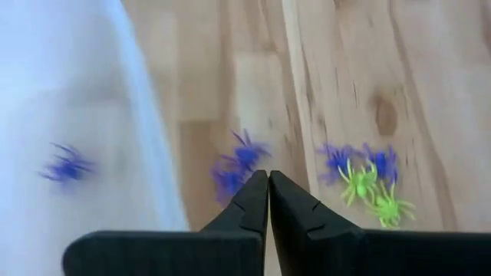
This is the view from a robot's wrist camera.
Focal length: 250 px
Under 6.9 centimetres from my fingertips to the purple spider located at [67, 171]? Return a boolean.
False
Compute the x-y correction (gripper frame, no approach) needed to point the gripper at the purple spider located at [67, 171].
Left by 13.2 centimetres, then down by 2.1 centimetres
